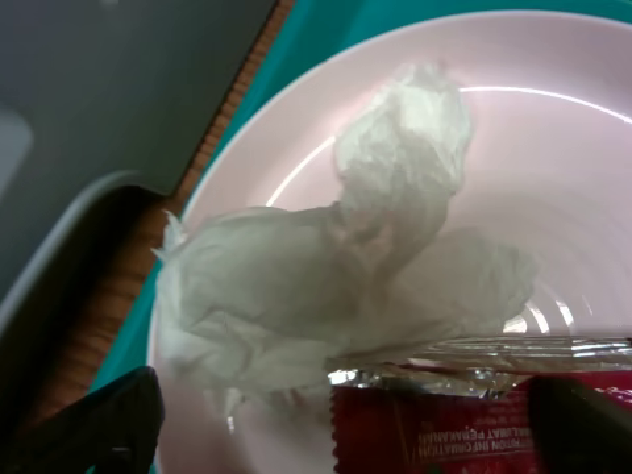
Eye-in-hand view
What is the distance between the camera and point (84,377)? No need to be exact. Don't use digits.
Fifteen centimetres

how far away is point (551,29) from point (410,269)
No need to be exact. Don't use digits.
Eight centimetres

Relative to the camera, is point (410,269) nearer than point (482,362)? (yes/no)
No

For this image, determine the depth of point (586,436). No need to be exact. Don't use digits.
Seven centimetres

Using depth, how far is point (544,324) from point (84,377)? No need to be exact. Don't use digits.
Fifteen centimetres

